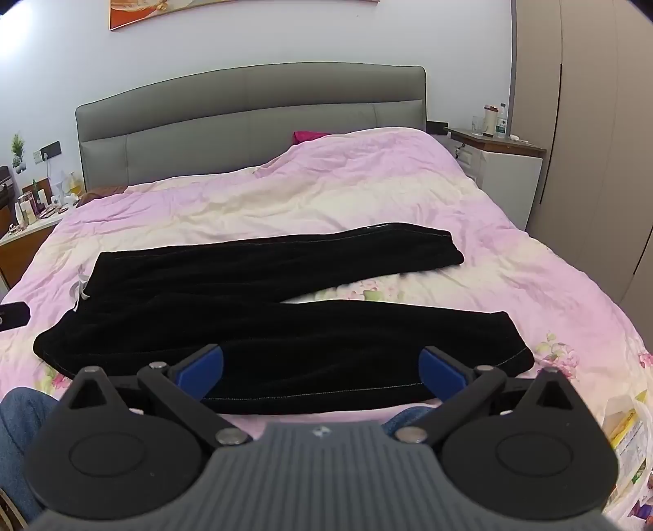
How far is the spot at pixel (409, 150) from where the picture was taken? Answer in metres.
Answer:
1.136 metres
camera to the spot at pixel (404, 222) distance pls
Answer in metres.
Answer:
0.778 metres
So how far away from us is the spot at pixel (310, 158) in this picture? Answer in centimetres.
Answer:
101.5 centimetres
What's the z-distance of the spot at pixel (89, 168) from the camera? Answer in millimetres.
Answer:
1188 millimetres
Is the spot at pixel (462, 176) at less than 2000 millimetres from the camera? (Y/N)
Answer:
Y
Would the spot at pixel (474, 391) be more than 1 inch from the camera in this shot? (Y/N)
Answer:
Y
